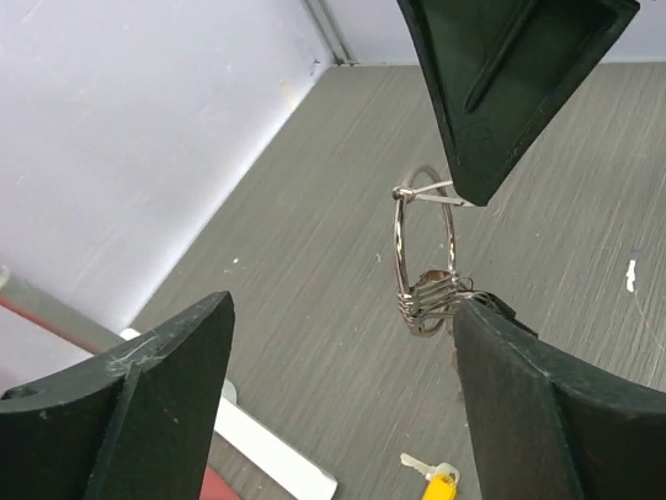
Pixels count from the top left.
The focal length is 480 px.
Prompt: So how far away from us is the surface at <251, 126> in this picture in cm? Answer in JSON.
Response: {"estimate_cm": 77.9}

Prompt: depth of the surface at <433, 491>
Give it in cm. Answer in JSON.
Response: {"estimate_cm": 36.8}

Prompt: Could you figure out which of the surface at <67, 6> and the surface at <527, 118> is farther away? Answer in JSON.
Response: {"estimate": "surface at <67, 6>"}

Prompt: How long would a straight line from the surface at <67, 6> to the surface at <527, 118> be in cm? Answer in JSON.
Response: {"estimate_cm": 59.9}

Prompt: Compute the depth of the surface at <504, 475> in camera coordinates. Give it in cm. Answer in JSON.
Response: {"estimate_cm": 10.1}

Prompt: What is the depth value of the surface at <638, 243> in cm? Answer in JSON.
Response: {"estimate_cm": 41.3}

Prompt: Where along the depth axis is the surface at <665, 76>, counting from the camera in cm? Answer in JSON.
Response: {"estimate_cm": 50.3}

